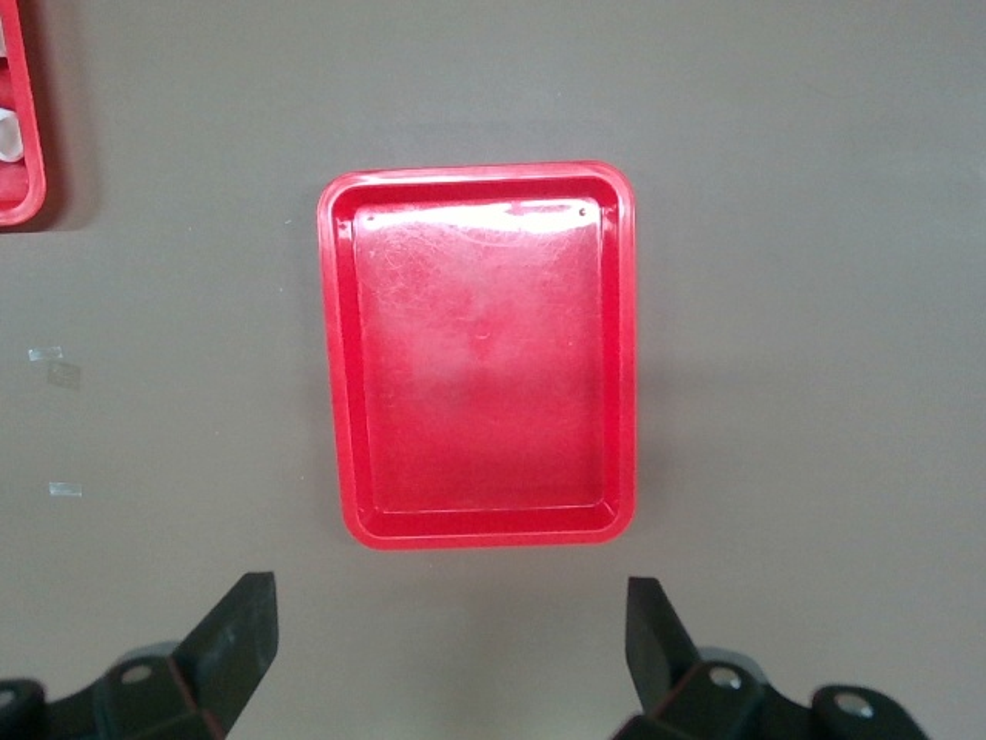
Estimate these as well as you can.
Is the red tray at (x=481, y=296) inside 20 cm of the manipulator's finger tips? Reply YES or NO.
NO
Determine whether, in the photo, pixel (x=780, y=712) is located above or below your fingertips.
below
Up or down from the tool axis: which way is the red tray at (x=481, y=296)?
up
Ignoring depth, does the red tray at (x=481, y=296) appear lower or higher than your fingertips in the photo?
higher
